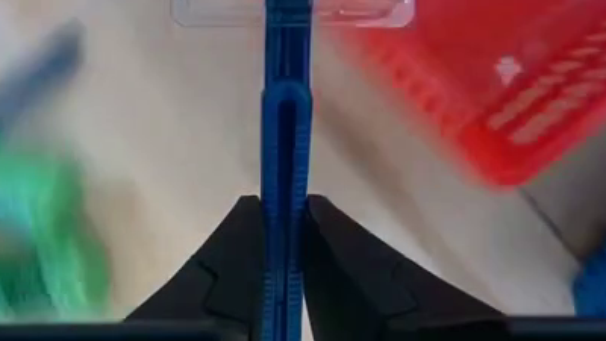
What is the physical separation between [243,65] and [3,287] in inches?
5.98

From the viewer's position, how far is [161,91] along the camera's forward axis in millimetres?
220

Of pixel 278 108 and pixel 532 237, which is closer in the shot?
pixel 278 108

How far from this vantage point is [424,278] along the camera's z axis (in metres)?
0.072

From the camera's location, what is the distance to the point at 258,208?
9.7 centimetres

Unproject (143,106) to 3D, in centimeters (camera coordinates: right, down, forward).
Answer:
(-7.5, -3.0, 22.2)

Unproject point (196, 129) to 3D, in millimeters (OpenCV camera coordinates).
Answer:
(-49, -19, 220)

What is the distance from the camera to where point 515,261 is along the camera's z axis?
21.0 centimetres

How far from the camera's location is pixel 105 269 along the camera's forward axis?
0.743 feet

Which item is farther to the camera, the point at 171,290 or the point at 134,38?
the point at 134,38

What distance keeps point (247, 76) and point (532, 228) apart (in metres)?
0.130

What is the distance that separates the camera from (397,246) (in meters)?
0.216

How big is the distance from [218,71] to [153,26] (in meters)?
0.038

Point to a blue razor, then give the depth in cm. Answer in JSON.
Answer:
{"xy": [285, 97], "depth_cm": 8.7}

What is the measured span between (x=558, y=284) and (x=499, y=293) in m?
0.022

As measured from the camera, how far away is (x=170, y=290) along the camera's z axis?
65 millimetres

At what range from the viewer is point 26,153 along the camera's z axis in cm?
23.5

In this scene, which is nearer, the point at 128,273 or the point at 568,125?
the point at 568,125
